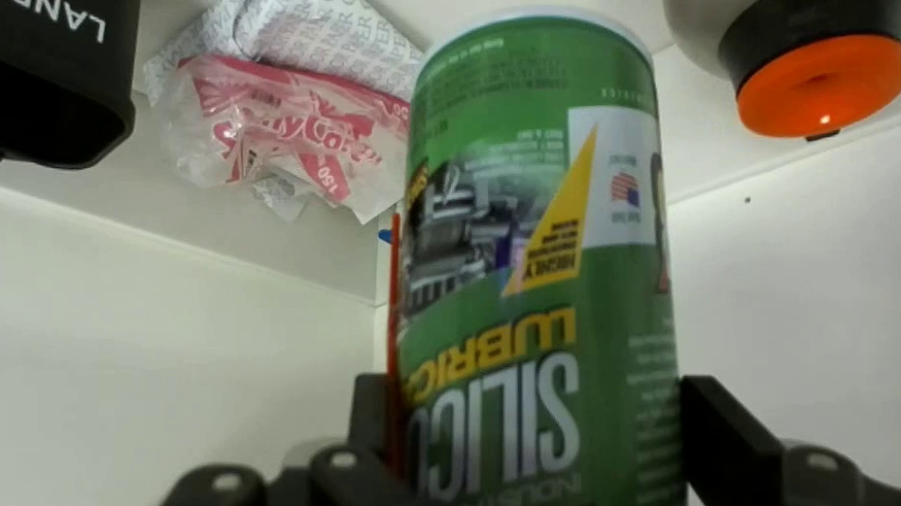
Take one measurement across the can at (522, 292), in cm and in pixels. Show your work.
Physical size ≈ 5.8 cm
Edge pixels: (399, 302), (670, 282)
Size in pixels = √((670 − 399)² + (302 − 282)²) = 272 px
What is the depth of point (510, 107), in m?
0.156
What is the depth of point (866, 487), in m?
0.124
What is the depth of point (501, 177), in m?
0.150
